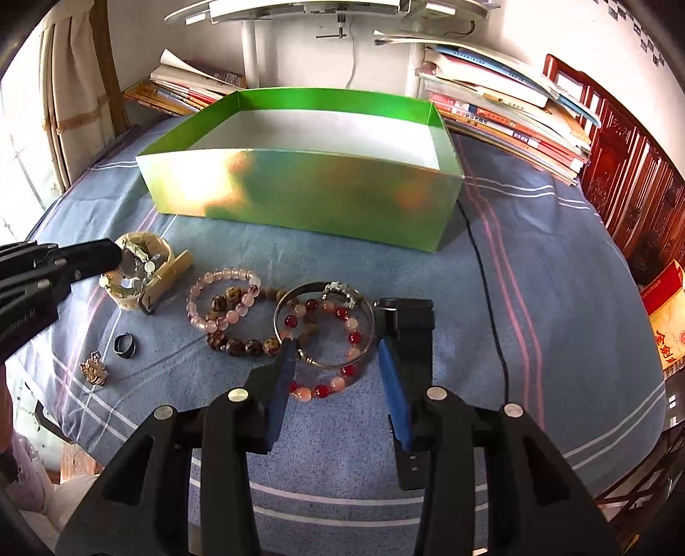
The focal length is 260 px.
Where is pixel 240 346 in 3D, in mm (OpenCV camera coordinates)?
(-59, 41, 148)

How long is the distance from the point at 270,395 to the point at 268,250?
144 millimetres

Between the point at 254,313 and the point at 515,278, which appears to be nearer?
the point at 254,313

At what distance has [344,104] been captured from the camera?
0.291 metres

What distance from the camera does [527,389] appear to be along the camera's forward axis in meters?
0.135

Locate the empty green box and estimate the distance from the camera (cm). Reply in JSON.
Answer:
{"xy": [300, 201], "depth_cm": 18.9}

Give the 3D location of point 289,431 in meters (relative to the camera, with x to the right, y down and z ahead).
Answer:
(-0.027, 0.084, 0.125)

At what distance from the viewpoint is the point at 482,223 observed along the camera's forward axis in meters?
0.229

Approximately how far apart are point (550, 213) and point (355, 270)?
0.275 meters

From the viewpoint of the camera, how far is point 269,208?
20.0 centimetres

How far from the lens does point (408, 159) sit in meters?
0.295

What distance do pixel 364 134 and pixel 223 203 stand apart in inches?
8.53

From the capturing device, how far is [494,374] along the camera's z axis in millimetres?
144

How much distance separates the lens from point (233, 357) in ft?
0.492

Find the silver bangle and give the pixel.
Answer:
(326, 325)

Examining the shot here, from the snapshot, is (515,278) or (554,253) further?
(554,253)

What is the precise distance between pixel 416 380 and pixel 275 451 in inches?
3.62

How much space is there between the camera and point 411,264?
198mm

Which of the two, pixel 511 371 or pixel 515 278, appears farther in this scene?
pixel 515 278
